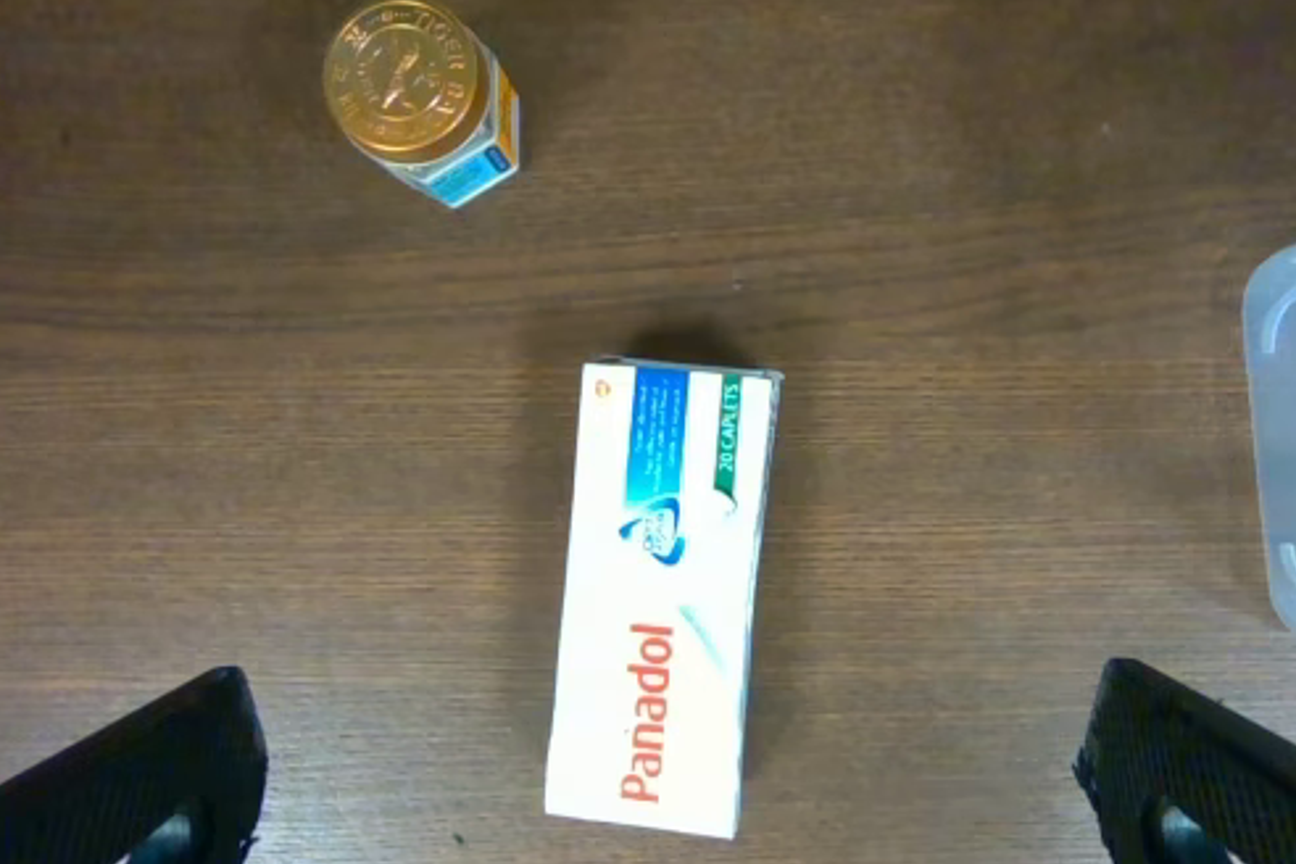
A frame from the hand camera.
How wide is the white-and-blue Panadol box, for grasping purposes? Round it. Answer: 2 inches
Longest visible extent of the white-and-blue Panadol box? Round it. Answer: 5 inches
